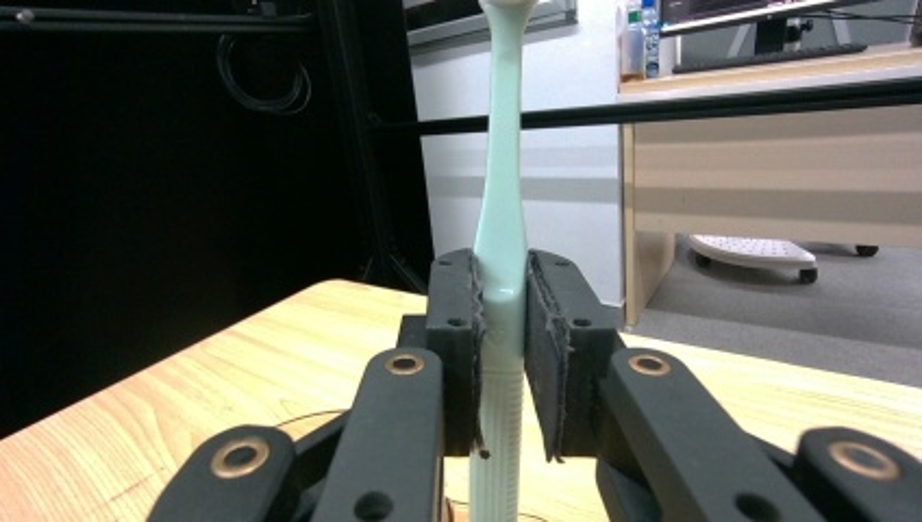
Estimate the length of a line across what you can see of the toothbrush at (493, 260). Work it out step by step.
Real span ≈ 1.0 cm
Endpoints: (476, 260), (524, 261)
Apparent span = √((524 - 476)² + (261 - 260)²) = 48 px
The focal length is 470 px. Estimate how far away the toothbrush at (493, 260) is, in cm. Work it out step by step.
Depth = focal length × real span / apparent span = 470 × 1.0 / 48 = 9.8 cm
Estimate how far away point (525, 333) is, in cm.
10.4
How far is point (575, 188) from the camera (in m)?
1.390
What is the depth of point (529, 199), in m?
1.481
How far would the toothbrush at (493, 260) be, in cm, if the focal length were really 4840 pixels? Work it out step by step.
Depth = focal length × real span / apparent span = 4840 × 1.0 / 48 = 100.8 cm
